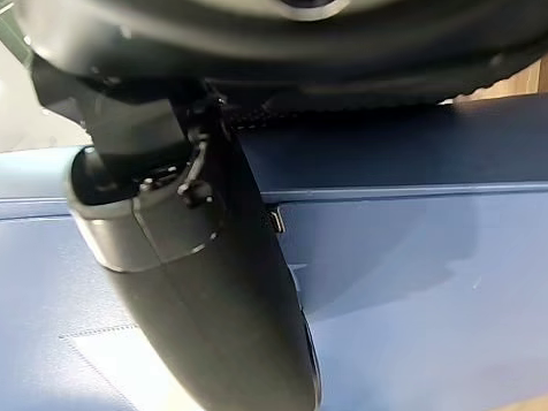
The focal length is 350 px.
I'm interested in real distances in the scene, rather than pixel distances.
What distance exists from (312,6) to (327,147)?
2.10 inches

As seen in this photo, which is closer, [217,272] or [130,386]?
[217,272]

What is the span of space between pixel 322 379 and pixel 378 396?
3.1 cm

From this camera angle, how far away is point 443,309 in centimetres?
11.3

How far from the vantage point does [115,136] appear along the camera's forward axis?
0.190 ft

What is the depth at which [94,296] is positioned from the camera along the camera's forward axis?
0.102 metres

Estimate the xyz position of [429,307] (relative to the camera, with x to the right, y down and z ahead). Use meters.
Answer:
(0.051, 0.034, 0.112)

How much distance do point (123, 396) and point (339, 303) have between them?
3.77 inches

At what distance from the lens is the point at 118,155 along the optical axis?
60 mm

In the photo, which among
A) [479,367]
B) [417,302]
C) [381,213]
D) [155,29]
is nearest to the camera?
[155,29]

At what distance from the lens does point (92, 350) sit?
11.8 cm

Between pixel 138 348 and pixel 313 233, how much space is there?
0.075m

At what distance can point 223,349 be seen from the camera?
6.5 centimetres

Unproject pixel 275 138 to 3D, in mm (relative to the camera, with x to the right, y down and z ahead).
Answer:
(0, -19, 100)

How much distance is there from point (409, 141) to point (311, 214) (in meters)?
0.037

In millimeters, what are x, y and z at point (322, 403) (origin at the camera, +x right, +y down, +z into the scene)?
(21, 85, 146)

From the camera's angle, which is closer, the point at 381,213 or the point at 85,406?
the point at 381,213

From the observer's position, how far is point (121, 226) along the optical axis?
0.053 meters

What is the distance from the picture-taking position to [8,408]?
0.445 ft

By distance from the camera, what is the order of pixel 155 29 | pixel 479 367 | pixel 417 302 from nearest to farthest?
pixel 155 29
pixel 417 302
pixel 479 367

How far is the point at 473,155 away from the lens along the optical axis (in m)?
0.095

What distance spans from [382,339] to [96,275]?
0.313 ft

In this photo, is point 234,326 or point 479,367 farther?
point 479,367
